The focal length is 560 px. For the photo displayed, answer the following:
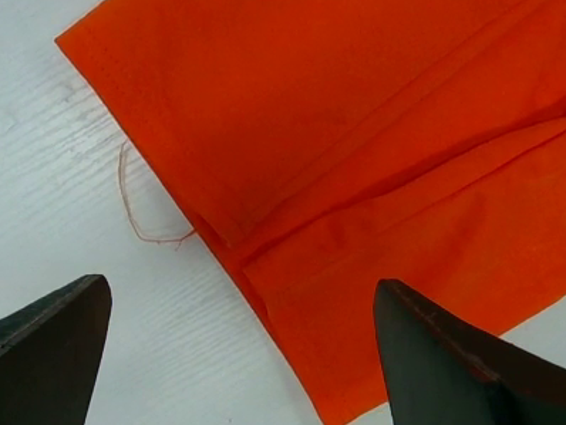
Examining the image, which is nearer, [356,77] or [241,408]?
[356,77]

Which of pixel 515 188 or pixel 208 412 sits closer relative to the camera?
pixel 515 188

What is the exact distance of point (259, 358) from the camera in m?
0.284

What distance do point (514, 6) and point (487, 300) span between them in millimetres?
140

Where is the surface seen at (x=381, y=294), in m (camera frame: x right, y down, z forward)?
(0.025, 0.021, 0.144)

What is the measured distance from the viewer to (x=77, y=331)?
0.410 ft

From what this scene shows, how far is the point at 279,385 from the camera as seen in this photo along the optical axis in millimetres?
288

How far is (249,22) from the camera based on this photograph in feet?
0.820

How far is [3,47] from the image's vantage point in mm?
247

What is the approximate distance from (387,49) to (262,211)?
0.308 feet

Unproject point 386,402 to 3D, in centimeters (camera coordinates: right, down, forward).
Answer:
(5.5, 10.1, 29.5)

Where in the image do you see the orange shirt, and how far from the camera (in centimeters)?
[424, 90], 26.3 centimeters

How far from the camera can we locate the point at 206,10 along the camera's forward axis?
0.811ft

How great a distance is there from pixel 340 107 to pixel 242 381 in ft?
0.481

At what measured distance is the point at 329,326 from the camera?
0.275 meters

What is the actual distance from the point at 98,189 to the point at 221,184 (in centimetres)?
5.9

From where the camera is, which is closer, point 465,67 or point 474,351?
point 474,351

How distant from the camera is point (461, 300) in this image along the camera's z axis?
0.275 m
